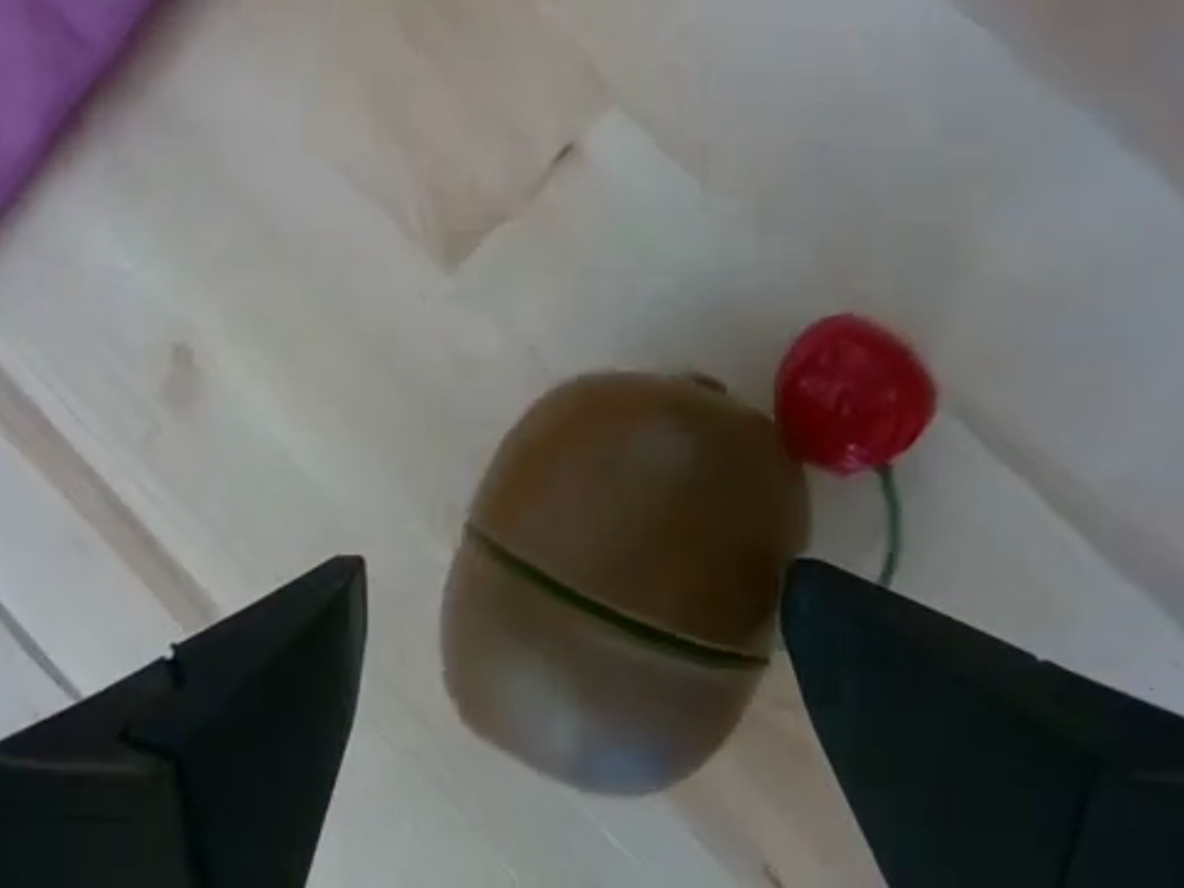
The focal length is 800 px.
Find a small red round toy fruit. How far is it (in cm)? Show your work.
Location: (857, 390)
Opposite edges: (783, 365), (920, 433)
Span in pixels = sqrt((920 - 783)**2 + (433 - 365)**2) = 153 px
Physical span ~ 2.3 cm
Distance = focal length * physical span / span in pixels = 800 * 2.3 / 153 = 12.0 cm
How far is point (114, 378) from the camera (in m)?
0.179
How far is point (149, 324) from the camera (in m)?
0.176
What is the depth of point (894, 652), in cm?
8.1
